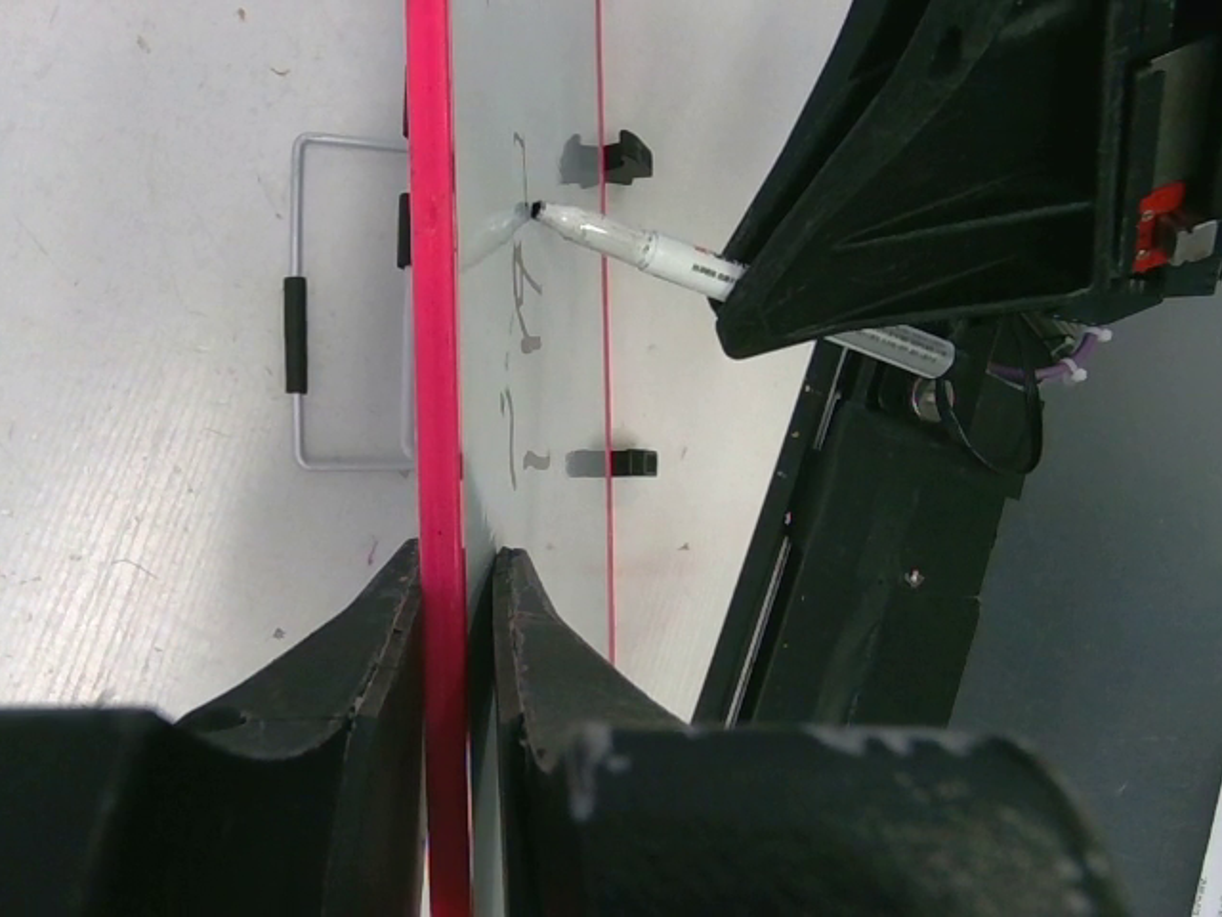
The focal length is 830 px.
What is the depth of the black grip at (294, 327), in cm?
37.5
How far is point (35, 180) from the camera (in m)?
0.347
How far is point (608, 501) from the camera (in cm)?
42.9
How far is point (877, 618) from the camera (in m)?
0.477
